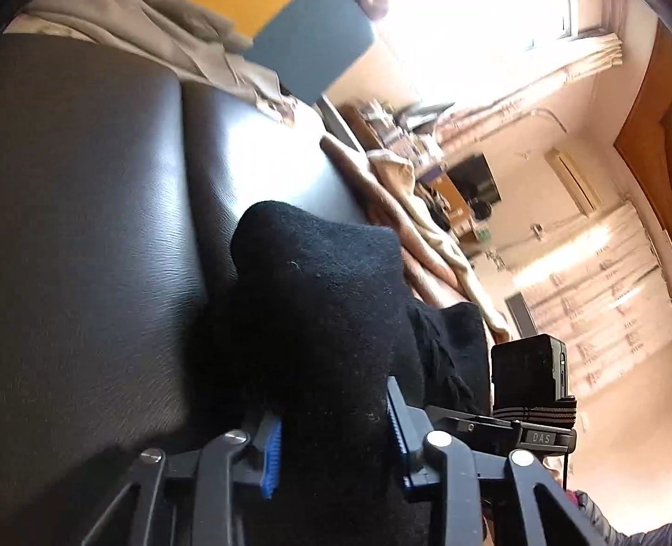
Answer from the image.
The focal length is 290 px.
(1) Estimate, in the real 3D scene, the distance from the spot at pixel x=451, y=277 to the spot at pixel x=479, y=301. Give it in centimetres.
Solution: 8.2
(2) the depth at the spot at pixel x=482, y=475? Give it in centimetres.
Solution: 5.5
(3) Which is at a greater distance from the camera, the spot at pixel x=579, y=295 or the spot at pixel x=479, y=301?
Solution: spot at pixel x=579, y=295
